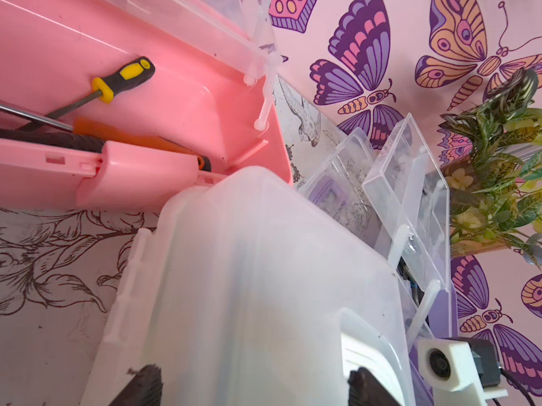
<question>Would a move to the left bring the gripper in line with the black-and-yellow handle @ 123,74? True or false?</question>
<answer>True.</answer>
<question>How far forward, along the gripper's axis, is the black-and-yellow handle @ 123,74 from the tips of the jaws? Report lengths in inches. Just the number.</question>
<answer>7.4</answer>
